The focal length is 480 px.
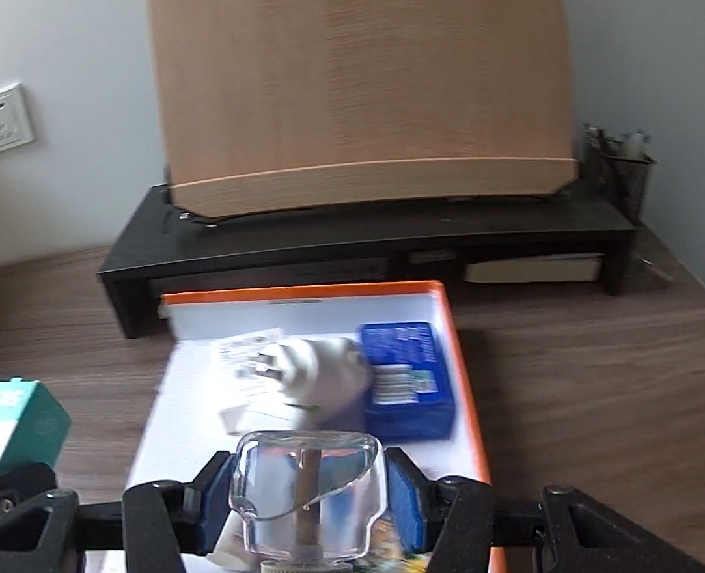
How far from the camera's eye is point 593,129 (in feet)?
1.709

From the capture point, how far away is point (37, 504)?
72 millimetres

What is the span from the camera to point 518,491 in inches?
11.03

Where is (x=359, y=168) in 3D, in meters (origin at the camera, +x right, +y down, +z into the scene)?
(0.008, -0.105, 0.425)

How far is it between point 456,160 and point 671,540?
1.156 ft

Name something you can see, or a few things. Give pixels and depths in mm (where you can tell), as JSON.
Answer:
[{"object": "partly filled orange-rimmed white tray", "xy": [465, 383], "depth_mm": 296}, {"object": "clear plastic-capped bottle", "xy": [306, 497]}]

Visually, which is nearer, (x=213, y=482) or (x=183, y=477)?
(x=213, y=482)

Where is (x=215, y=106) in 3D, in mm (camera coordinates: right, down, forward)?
(-120, -166, 409)

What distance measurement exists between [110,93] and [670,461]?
2.185 feet

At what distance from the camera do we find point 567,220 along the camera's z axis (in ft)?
1.370

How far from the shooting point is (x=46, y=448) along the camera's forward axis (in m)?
0.167

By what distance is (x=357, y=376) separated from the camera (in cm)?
30.4

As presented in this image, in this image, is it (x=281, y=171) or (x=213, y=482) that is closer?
(x=213, y=482)

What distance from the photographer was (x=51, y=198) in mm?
559

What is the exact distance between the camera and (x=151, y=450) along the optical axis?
317 mm

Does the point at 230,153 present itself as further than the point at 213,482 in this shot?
Yes

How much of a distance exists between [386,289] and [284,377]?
13.9cm

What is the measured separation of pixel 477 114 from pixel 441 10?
10.4cm
